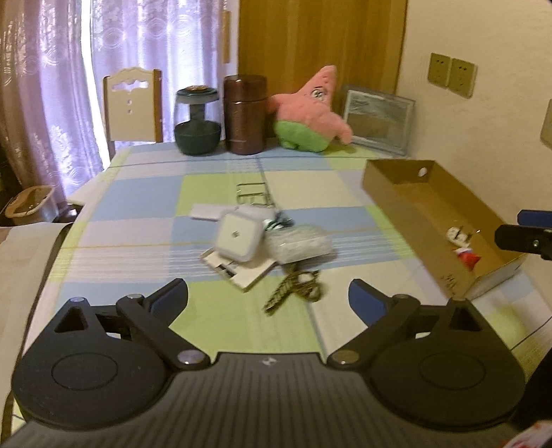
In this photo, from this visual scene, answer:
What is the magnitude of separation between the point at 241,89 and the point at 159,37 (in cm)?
104.9

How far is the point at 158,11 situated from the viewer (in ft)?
3.176

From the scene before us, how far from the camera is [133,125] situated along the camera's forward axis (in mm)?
1122

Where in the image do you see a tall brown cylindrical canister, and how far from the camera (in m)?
[244, 115], 0.584 m

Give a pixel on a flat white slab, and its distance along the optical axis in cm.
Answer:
(205, 212), 43.9 cm

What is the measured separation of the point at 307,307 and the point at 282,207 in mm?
213

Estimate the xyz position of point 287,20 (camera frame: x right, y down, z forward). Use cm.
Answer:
(3.3, -52.4, 53.1)

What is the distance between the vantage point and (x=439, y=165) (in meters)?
0.537

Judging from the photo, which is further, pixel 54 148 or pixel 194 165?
pixel 54 148

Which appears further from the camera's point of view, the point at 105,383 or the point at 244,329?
the point at 244,329

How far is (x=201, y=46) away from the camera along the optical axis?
116.1cm

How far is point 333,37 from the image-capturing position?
0.579 meters

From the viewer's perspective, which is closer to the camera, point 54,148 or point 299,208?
point 299,208

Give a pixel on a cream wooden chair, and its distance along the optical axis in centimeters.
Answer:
(132, 102), 105.9 centimeters

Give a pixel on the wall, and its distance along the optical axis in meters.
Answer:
(464, 132), 0.492 meters

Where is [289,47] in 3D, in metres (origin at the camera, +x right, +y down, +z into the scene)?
(0.039, -0.465, 0.580)

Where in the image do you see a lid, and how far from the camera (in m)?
(197, 97), 0.541 m

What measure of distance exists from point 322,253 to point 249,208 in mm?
150

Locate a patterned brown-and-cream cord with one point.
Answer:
(282,289)

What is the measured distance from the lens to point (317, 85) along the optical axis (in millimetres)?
613

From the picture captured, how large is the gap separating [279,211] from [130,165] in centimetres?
39.9

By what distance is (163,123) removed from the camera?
1270 mm

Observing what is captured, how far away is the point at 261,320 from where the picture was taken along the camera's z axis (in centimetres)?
29.7
